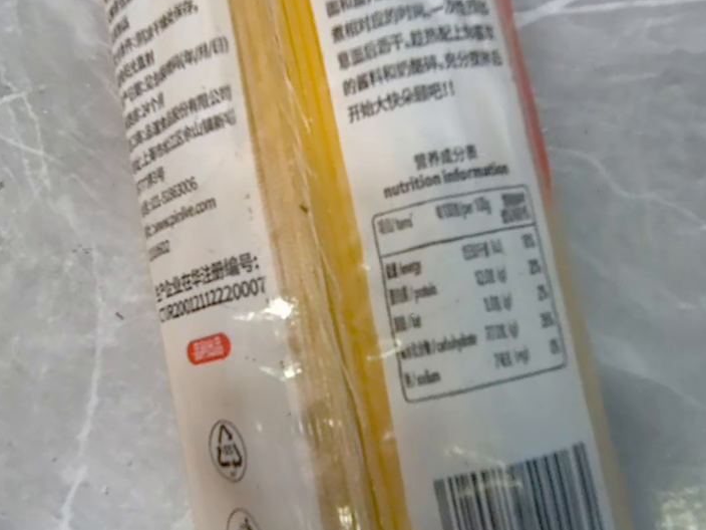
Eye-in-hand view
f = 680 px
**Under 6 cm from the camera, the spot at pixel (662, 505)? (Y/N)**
N

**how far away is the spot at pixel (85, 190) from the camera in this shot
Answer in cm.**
16.1 cm

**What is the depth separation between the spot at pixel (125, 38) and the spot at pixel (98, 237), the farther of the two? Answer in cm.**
2.3 cm

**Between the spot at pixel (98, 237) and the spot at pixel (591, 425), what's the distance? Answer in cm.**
11.4 cm

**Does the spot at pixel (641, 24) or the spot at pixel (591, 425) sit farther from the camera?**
The spot at pixel (641, 24)

